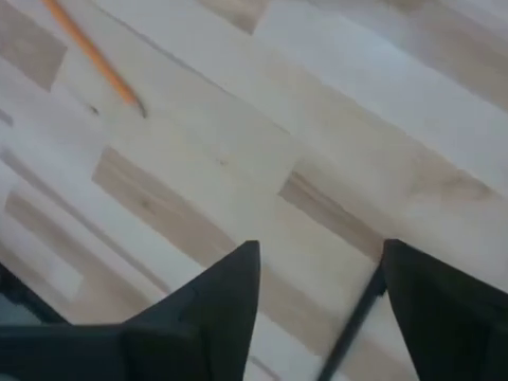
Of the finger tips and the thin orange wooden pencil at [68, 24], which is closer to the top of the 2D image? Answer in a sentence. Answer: The thin orange wooden pencil at [68, 24] is nearer the top of the 2D image than the finger tips.
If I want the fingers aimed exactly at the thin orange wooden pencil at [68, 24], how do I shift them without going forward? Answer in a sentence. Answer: For the TCP to aim directly at the thin orange wooden pencil at [68, 24], the required in-plane correction is 198 millimetres left and 88 millimetres up.
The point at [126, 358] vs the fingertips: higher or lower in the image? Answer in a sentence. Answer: The point at [126, 358] is lower in the image.
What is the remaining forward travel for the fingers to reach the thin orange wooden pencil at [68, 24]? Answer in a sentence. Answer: Moving straight along its axis, the tool tip reaches the level of the thin orange wooden pencil at [68, 24] after 225 millimetres.
